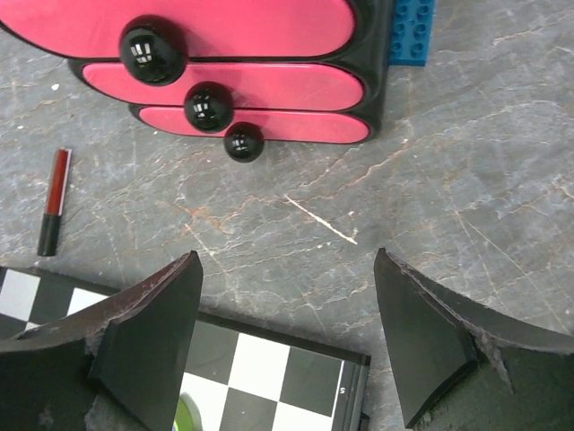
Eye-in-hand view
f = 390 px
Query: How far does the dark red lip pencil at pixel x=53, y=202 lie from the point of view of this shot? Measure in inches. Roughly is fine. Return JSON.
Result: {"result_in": 14}
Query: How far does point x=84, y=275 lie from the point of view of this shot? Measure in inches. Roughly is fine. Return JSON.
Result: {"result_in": 14}
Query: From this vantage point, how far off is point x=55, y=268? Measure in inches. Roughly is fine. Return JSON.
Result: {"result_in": 14}
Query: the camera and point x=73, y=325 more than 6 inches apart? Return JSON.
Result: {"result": false}
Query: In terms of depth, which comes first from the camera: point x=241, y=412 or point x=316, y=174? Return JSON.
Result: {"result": "point x=241, y=412"}
